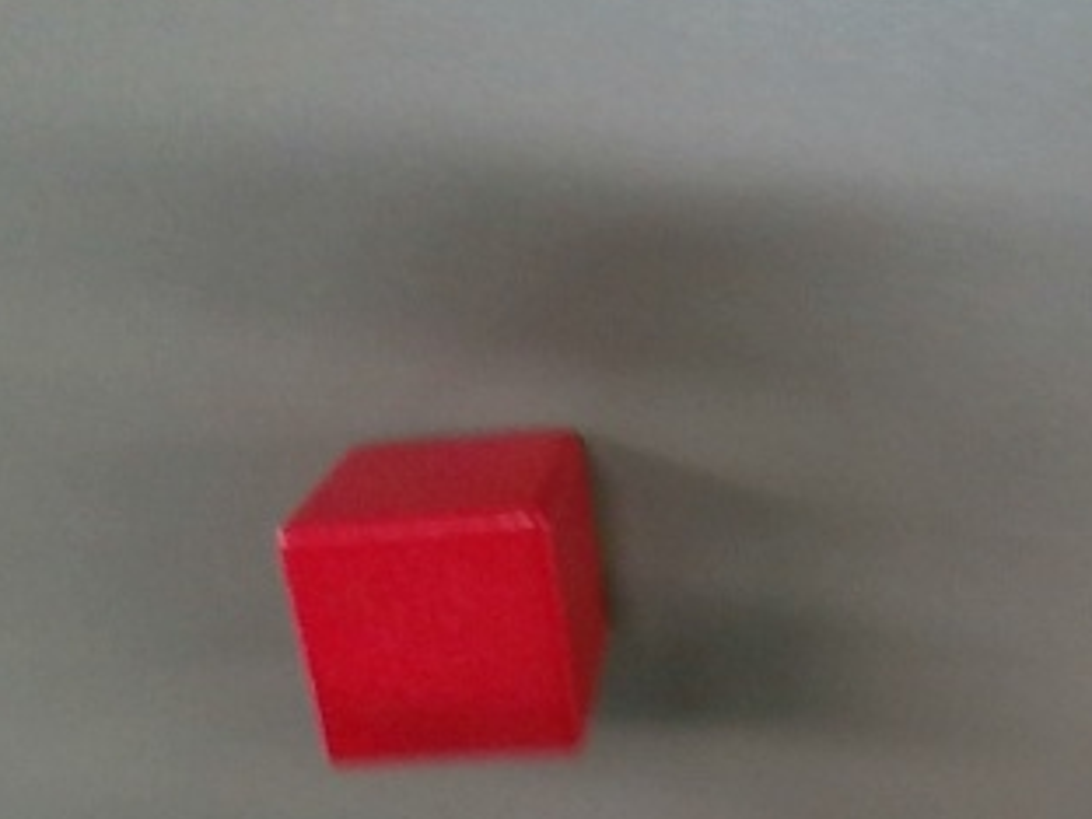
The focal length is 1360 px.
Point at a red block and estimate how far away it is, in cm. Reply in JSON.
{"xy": [442, 600], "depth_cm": 23.9}
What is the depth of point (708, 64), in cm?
25.1
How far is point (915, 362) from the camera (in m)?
0.270
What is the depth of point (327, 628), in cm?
24.2
